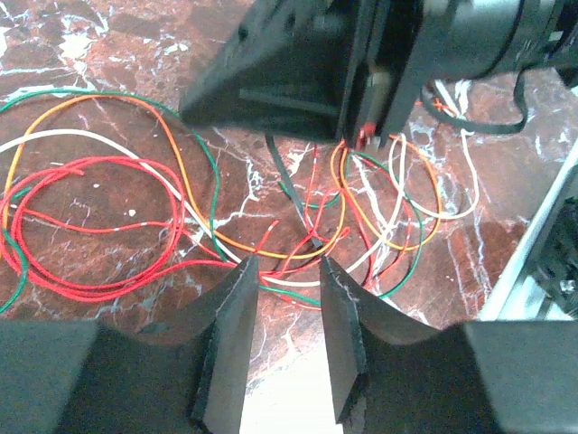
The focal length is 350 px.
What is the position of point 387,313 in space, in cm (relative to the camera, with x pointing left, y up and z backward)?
(-2.4, -2.3, -8.6)

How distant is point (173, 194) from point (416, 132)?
8.75 inches

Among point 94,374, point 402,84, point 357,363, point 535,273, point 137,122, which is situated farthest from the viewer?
point 535,273

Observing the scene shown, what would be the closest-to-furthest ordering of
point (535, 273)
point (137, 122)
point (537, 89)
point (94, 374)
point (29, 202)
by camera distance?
1. point (94, 374)
2. point (29, 202)
3. point (137, 122)
4. point (535, 273)
5. point (537, 89)

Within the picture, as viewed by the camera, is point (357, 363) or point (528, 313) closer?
point (357, 363)

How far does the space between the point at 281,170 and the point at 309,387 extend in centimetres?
13.8

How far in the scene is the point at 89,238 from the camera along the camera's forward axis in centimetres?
18.4

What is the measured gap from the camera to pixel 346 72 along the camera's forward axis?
5.33 inches

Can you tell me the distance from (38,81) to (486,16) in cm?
23.4

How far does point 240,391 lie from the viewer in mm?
112

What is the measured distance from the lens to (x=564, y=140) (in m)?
0.414

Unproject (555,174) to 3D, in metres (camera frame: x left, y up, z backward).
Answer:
(-0.287, 0.048, -0.377)

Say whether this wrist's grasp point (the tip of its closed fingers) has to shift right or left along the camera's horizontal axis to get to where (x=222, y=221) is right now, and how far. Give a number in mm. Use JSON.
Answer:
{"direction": "left", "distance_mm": 35}

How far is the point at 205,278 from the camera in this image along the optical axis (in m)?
0.198

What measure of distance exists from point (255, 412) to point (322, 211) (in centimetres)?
13.0

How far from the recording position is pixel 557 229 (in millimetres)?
319

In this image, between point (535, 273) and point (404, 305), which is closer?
point (404, 305)

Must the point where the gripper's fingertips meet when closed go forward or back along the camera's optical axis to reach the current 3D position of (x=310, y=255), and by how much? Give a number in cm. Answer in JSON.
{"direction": "forward", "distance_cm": 7.7}

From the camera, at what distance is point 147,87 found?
9.17 inches

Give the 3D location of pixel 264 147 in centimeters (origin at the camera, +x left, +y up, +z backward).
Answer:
(1.8, 5.0, -24.9)

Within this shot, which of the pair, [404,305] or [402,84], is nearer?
[402,84]

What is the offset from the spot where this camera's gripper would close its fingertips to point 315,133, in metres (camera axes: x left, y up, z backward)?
(-0.019, 0.059, -0.021)

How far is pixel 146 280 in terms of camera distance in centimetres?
18.5

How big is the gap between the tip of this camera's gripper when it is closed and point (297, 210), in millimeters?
93

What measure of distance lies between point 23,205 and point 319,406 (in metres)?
0.186

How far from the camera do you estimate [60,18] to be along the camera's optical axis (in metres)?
0.229

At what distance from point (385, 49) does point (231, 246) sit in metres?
0.135
